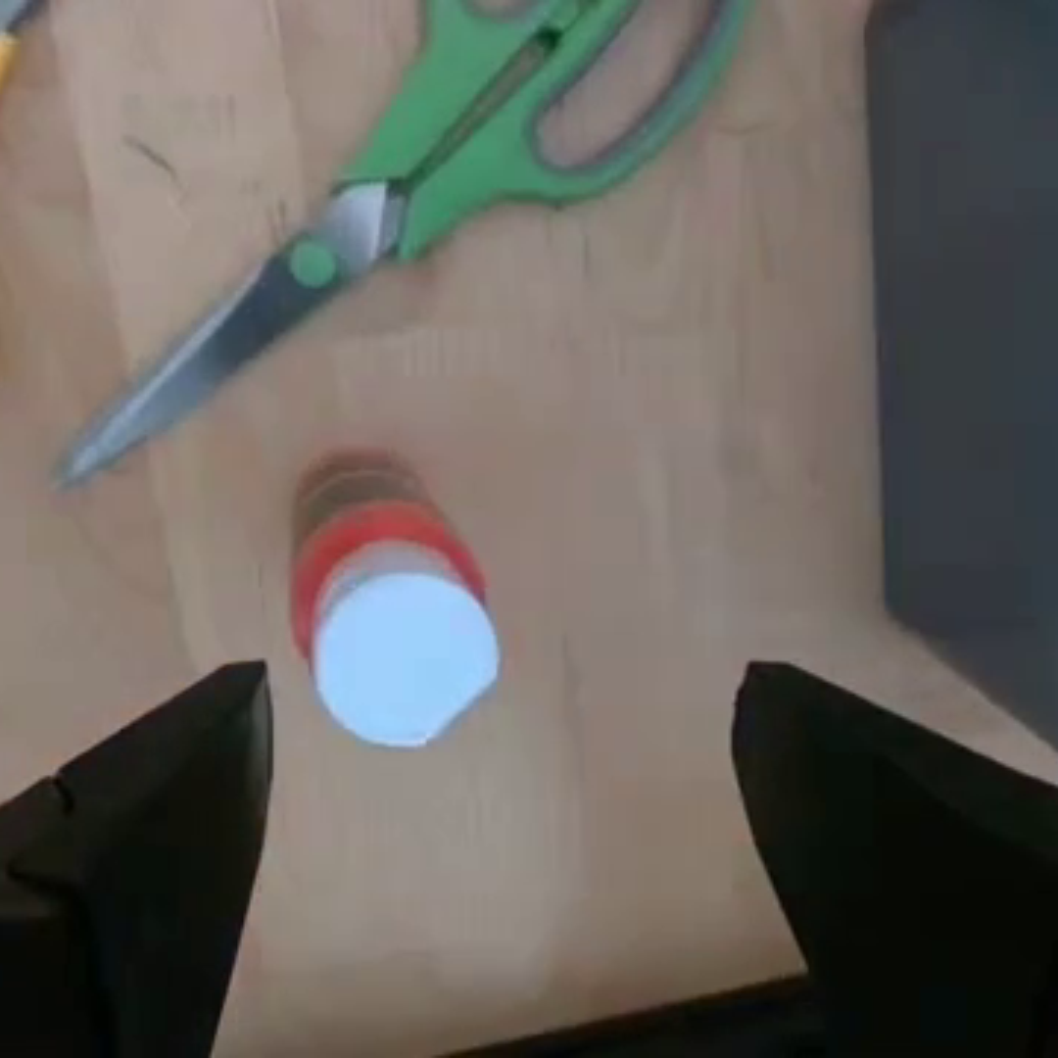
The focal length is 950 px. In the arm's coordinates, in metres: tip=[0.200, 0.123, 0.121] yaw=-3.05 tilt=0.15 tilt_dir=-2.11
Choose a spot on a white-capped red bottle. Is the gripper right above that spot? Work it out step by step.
White-capped red bottle: at (401, 624)
Going straight down, the gripper lands at: (465, 613)
Offset right in the picture ≈ -0.009 m
Offset up in the picture ≈ -0.001 m
Picture right, in the arm's axes = (cos(yaw), sin(yaw)) = (cos(-3.05), sin(-3.05)) = (-0.996, -0.091)
Picture up, in the arm's axes = (-sin(yaw), cos(yaw)) = (0.091, -0.996)
Move = offset right × picture right + offset up × picture up = -0.009 × (-0.996, -0.091) + (-0.001) × (0.091, -0.996) = (0.009, 0.002) m
New position = tip + move = (0.200, 0.123) + (0.009, 0.002) = (0.209, 0.125) m
Distance to move = √(0.009² + 0.002²) = 0.009 m
Lined up (within 0.02 m)? 0.009 < 0.02, so yes
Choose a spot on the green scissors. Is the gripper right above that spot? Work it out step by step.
Green scissors: at (448, 177)
Going straight down, the gripper lands at: (465, 613)
Offset right in the picture ≈ 0.007 m
Offset up in the picture ≈ 0.070 m
Picture right, in the arm's axes = (cos(yaw), sin(yaw)) = (cos(-3.05), sin(-3.05)) = (-0.996, -0.091)
Picture up, in the arm's axes = (-sin(yaw), cos(yaw)) = (0.091, -0.996)
Move = offset right × picture right + offset up × picture up = 0.007 × (-0.996, -0.091) + 0.070 × (0.091, -0.996) = (-0.001, -0.070) m
New position = tip + move = (0.200, 0.123) + (-0.001, -0.070) = (0.199, 0.053) m
Distance to move = √((-0.001)² + (-0.070)²) = 0.070 m
Lined up (within 0.02 m)? 0.070 ≥ 0.02, so no
